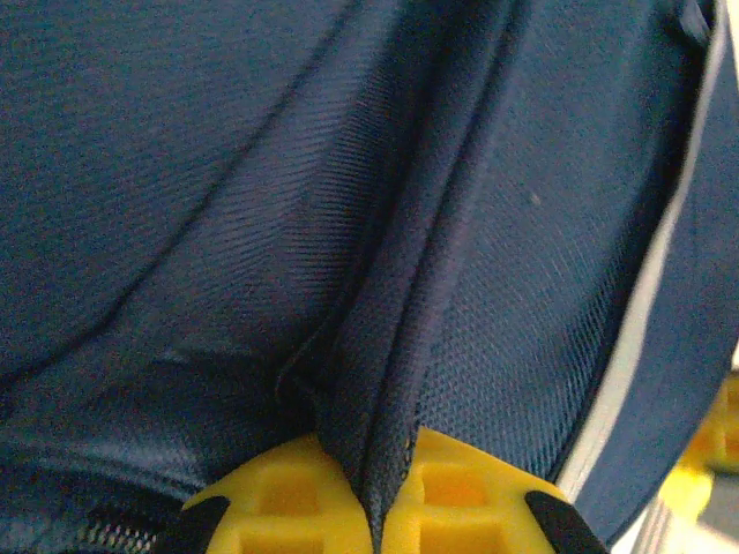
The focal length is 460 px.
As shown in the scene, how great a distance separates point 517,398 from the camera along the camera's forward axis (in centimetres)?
9.9

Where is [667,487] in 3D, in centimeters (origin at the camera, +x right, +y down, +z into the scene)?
(11.1, 7.9, 16.8)

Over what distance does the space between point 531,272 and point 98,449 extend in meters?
0.087

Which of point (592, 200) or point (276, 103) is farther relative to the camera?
point (592, 200)

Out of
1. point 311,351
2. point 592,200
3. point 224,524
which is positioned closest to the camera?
point 224,524

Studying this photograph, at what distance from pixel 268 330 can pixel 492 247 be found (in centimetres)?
4.8

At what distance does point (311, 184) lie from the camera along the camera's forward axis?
7.8 cm

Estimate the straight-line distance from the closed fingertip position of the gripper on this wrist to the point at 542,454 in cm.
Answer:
3.9

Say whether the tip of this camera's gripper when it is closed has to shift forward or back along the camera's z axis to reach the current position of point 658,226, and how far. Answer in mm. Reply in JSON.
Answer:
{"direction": "forward", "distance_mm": 28}

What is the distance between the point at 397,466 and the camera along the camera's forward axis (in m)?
0.065

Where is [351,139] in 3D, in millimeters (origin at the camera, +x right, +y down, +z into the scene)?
(-3, -25, 82)

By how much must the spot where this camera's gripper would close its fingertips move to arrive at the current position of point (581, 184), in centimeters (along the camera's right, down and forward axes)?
(4.9, -5.7, 1.4)

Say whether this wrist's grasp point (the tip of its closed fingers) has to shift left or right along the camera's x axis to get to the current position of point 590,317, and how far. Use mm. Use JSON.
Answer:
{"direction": "right", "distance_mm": 52}

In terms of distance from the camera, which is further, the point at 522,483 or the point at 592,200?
the point at 592,200

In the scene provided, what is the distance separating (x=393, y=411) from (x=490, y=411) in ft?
0.116

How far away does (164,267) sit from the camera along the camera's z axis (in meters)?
0.067

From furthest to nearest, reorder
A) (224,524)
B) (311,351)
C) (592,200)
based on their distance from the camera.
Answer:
(592,200) → (311,351) → (224,524)

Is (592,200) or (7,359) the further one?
(592,200)

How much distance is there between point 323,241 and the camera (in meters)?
0.081

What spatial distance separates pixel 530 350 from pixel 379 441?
0.159 feet

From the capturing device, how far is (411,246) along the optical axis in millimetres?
75

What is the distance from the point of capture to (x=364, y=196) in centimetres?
8.4

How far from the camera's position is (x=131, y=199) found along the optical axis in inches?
2.60

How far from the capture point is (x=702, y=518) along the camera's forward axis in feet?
0.545

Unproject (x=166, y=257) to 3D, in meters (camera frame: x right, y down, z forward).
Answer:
(-0.030, -0.003, 0.067)

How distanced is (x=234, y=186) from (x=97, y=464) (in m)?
0.047
